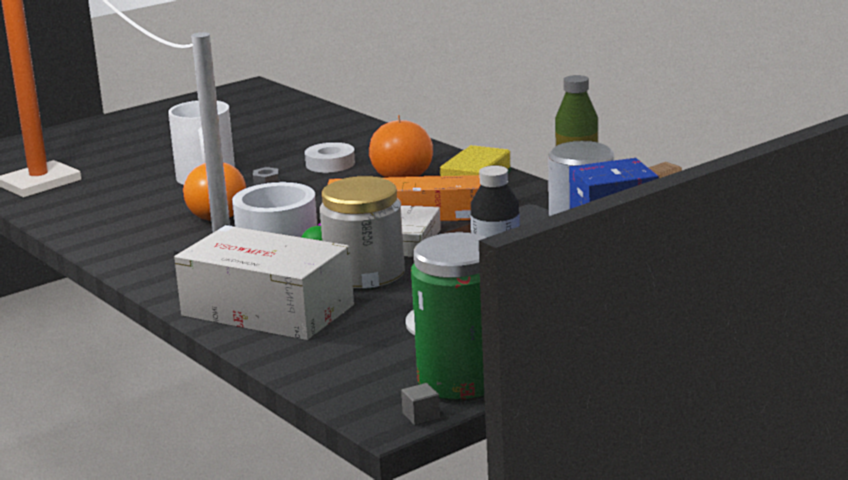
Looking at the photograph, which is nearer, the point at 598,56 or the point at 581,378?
the point at 581,378

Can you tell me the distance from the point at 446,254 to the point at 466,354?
94mm

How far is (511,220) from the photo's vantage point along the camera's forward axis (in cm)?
167.4

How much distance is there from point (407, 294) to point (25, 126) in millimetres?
647

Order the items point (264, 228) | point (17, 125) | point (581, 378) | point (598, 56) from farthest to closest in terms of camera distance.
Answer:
point (598, 56) → point (17, 125) → point (264, 228) → point (581, 378)

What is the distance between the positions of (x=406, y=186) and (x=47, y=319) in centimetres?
195.6

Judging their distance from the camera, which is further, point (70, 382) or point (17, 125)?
point (17, 125)

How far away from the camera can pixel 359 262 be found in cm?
167.7

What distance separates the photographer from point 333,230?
1675 mm

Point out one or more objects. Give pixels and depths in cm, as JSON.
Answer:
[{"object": "jar", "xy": [366, 228], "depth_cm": 166.3}]

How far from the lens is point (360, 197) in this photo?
166.6cm

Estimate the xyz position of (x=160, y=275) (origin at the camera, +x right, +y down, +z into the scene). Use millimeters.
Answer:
(-298, 40, 1765)

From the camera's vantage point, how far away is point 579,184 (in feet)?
5.305

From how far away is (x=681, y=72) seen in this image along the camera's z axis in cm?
522.3

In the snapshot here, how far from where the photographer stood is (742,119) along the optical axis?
4.727 m

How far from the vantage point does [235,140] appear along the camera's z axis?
2.206m

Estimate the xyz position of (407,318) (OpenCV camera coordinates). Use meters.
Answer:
(-0.017, 0.081, 1.615)

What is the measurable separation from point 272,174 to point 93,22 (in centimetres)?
450.7
